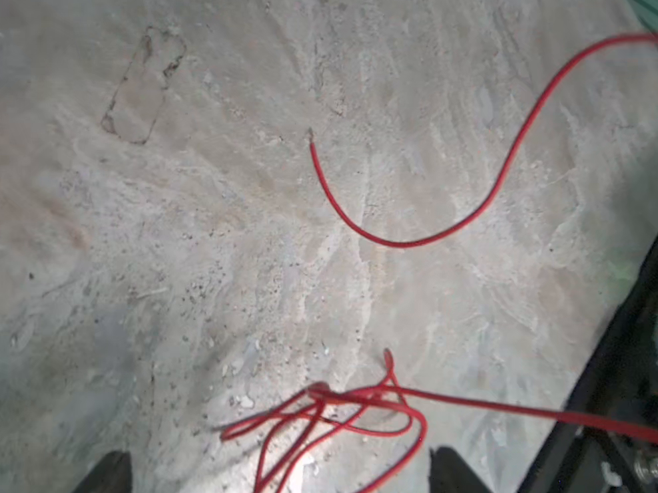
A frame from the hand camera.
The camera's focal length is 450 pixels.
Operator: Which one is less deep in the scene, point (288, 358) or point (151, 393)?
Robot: Point (151, 393).
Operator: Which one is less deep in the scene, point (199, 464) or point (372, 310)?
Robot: Point (199, 464).
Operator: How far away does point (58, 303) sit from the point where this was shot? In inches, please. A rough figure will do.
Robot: 6 inches.
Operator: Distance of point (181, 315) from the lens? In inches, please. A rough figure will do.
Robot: 7 inches.
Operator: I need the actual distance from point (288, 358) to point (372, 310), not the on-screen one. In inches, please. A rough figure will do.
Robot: 2 inches.
